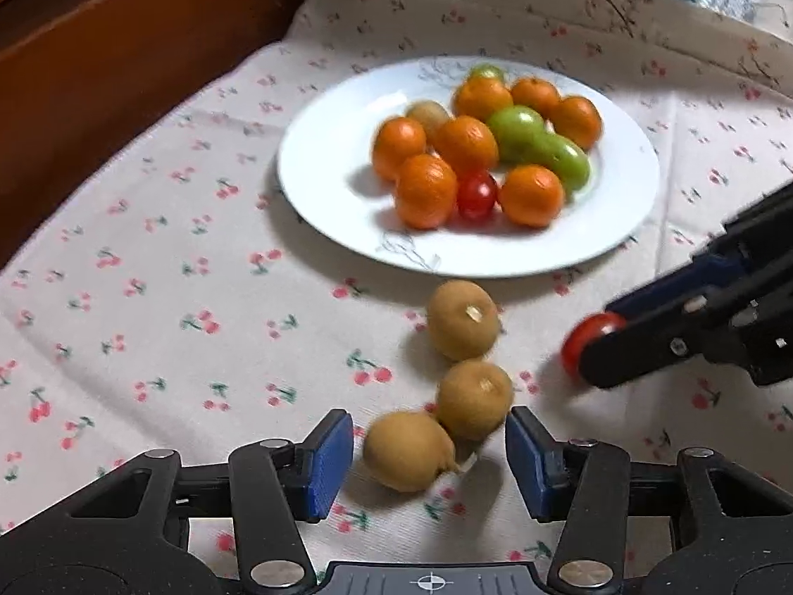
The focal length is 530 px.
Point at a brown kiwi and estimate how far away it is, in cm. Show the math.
Pixel: (465, 327)
Endpoints: (426, 326), (497, 312)
Size in the image = sqrt((497 - 426)**2 + (326 - 312)**2) = 72 px
Physical size ~ 2.6 cm
Distance from the camera = focal length * physical size / size in the image = 530 * 2.6 / 72 = 19.1 cm
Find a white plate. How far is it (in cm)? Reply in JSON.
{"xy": [327, 180], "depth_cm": 26.0}
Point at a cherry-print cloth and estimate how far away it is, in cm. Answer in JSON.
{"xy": [175, 310], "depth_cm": 21.8}
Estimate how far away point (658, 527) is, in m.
0.152
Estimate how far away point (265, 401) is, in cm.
19.0
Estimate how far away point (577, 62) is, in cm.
35.5
